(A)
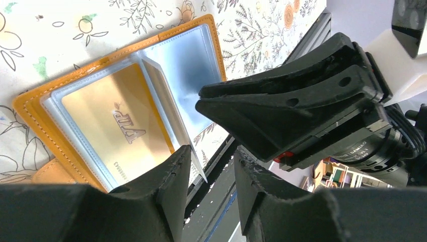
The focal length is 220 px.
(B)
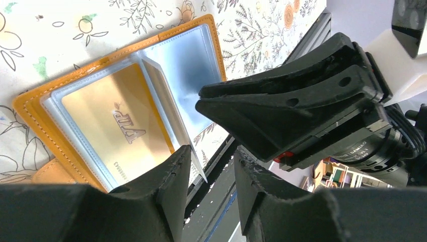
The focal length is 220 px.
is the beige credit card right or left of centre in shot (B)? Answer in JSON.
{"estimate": "left"}
